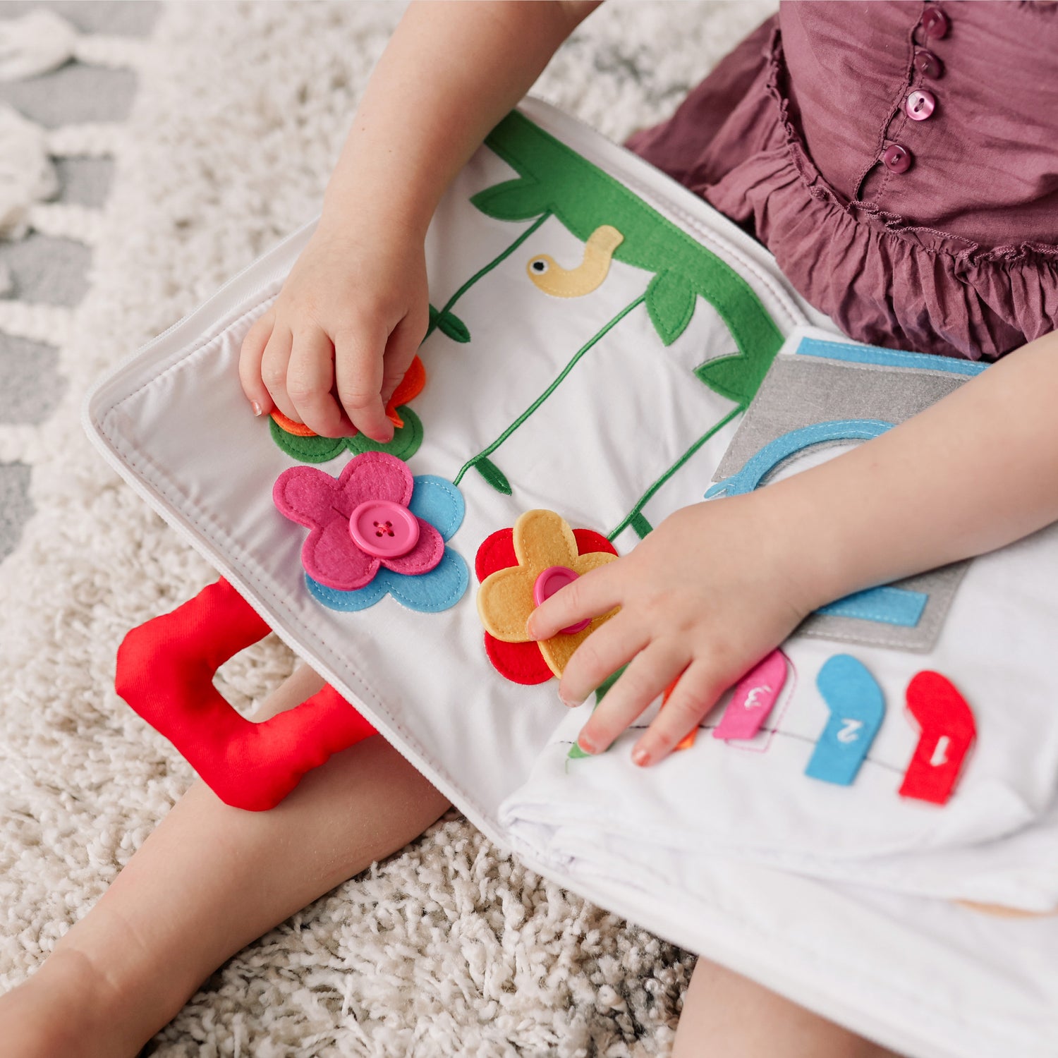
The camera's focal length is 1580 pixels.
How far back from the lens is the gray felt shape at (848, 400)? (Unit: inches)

around 25.1 inches

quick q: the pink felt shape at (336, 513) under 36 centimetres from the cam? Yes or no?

no

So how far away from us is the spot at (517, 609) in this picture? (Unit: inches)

around 23.8 inches

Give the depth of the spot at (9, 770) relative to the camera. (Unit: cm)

around 67.0 centimetres

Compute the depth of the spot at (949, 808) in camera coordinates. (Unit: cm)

around 51.8 centimetres

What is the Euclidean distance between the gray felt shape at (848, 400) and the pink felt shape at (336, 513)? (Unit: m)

around 0.211 metres

